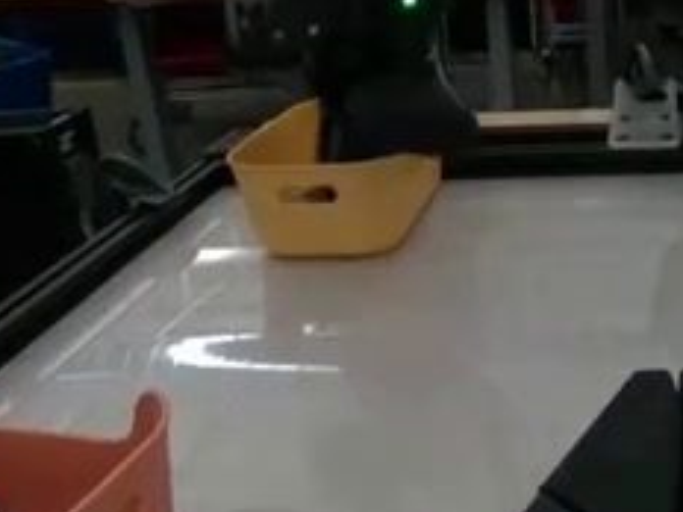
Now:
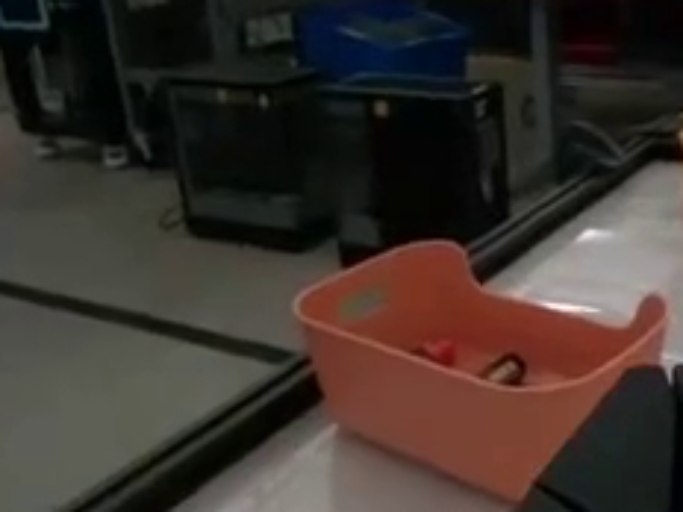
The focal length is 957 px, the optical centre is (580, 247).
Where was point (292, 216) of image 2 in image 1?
out of view
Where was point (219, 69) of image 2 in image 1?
out of view
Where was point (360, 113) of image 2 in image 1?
out of view
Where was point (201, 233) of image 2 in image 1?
out of view
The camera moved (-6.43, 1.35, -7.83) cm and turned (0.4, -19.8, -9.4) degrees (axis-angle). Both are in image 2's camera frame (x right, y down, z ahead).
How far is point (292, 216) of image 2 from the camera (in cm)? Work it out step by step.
In image 1: out of view, so can't triangulate
Depth by eye: about 291.0 cm
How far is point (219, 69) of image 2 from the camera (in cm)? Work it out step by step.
In image 1: out of view, so can't triangulate
Depth by eye: about 305.6 cm
